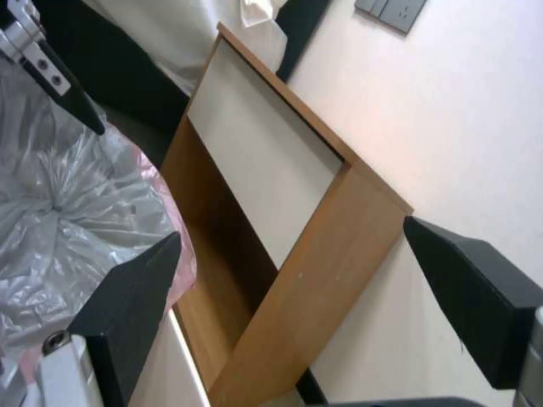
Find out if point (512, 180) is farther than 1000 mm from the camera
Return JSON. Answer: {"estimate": false}
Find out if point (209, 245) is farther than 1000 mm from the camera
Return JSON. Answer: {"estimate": false}
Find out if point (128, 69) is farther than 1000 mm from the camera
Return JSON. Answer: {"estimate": false}
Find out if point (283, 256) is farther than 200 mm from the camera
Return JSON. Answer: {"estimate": true}
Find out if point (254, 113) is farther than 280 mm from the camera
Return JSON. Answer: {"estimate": true}
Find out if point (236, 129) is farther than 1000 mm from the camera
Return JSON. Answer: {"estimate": false}
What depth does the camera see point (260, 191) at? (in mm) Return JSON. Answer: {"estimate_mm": 445}
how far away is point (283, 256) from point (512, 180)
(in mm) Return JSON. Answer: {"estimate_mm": 445}
